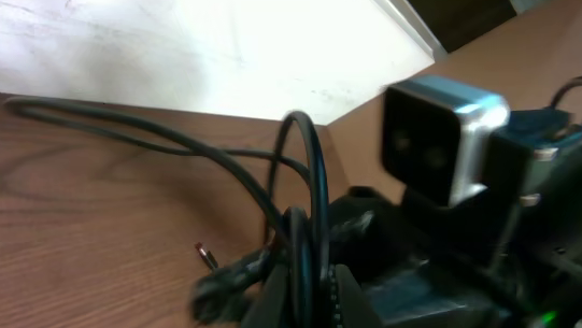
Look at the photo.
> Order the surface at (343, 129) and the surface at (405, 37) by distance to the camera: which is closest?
the surface at (405, 37)
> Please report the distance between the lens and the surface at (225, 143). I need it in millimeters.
669 millimeters
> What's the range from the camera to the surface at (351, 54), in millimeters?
645 millimeters
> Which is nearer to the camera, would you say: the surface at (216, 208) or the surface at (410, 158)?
the surface at (410, 158)
